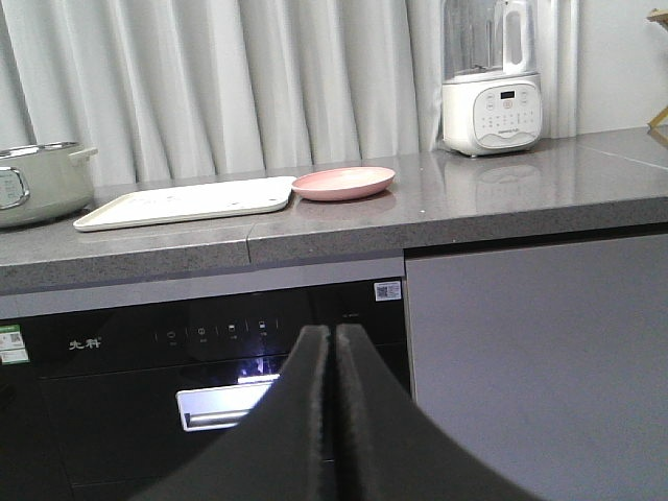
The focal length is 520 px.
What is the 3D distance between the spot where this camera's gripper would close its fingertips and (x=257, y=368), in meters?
0.749

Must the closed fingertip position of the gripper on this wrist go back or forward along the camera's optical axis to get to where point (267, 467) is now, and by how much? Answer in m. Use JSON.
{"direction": "back", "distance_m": 0.056}

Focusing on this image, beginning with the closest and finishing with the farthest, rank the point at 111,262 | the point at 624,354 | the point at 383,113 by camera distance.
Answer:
the point at 111,262 < the point at 624,354 < the point at 383,113

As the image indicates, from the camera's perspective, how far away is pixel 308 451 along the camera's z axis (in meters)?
0.069

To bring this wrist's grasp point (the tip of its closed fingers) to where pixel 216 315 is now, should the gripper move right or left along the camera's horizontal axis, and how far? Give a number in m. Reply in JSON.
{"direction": "left", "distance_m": 0.182}

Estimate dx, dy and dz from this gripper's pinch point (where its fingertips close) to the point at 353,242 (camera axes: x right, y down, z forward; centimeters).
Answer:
(2.9, -1.7, 63.5)

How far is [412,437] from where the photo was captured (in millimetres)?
73

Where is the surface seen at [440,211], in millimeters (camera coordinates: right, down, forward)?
(164, -35, 786)

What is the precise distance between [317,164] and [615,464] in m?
0.922

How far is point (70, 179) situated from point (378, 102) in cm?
74.5

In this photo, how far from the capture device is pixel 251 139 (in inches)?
52.99

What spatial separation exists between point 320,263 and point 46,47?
1.017 metres

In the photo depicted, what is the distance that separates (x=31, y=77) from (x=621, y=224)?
1.354 metres

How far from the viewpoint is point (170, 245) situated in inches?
30.35

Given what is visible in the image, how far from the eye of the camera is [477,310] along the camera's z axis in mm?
798

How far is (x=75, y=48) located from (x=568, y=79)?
47.91 inches

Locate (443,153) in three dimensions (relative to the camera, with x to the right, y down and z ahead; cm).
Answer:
(27.3, -20.0, 128.7)

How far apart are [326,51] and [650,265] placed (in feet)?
2.878

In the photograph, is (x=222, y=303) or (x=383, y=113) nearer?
(x=222, y=303)

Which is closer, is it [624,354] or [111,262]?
[111,262]

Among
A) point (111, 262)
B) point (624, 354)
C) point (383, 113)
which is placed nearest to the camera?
point (111, 262)

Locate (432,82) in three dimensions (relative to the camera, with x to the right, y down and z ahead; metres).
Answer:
(0.252, -0.384, 1.316)

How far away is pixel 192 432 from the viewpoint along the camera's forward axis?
34.20 inches

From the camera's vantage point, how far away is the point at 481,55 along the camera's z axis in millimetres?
1231

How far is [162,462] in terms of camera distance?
0.885 meters

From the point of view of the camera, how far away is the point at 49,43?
4.288ft

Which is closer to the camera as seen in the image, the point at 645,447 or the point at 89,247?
the point at 89,247
